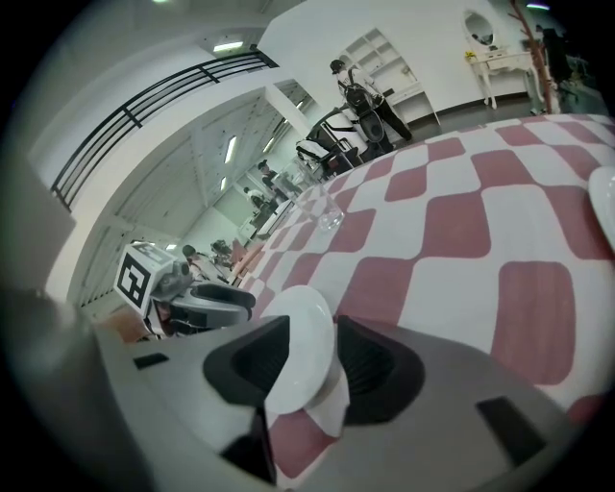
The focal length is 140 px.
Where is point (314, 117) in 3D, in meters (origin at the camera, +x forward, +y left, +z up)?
(4.223, -0.035, 4.623)

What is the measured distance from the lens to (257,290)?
319 mm

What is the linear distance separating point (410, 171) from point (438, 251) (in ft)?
0.551

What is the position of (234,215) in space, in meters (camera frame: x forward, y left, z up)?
(4.819, 2.847, 1.097)

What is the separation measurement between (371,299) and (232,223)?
566.2cm

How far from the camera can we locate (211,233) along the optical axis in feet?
14.934

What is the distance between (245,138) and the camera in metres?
3.717

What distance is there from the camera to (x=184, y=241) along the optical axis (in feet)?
13.827

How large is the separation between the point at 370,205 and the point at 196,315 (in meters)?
0.291

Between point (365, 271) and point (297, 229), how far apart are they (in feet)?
0.823

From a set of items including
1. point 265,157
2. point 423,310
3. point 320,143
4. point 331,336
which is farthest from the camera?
point 265,157

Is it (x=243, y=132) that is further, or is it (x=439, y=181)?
(x=243, y=132)

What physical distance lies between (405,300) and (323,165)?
6.794 feet

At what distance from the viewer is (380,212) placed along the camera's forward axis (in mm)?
199

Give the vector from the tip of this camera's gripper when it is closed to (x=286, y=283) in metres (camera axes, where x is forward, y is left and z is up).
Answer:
(0.144, 0.041, -0.014)

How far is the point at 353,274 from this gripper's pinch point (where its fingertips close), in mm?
84

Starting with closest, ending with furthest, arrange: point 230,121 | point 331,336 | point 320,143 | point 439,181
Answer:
point 331,336 → point 439,181 → point 320,143 → point 230,121

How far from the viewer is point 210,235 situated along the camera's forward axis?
4.545 metres

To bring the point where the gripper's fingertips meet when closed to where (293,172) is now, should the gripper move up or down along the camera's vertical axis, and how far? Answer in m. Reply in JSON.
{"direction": "up", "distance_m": 0.162}

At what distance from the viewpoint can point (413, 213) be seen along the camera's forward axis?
15.5cm

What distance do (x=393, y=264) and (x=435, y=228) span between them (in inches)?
2.36

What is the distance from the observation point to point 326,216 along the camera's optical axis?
0.804 feet

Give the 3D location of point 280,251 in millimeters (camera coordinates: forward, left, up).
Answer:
(366, 86, -14)

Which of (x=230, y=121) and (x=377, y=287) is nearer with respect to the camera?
(x=377, y=287)

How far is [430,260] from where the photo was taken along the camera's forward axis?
0.112 m

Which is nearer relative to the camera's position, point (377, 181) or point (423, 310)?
point (423, 310)

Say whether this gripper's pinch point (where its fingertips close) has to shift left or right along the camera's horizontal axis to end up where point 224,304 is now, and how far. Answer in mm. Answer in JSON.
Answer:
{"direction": "left", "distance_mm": 110}
